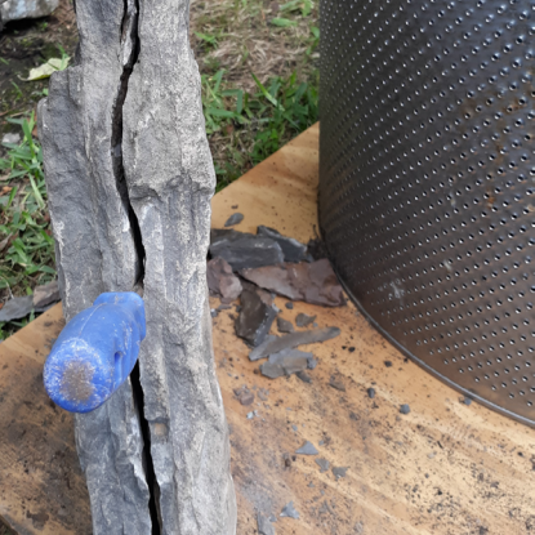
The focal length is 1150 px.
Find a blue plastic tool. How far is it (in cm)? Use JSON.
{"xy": [96, 352], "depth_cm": 49.7}
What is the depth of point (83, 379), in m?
0.493
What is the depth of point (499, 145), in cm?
71.9
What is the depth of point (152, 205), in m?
0.595
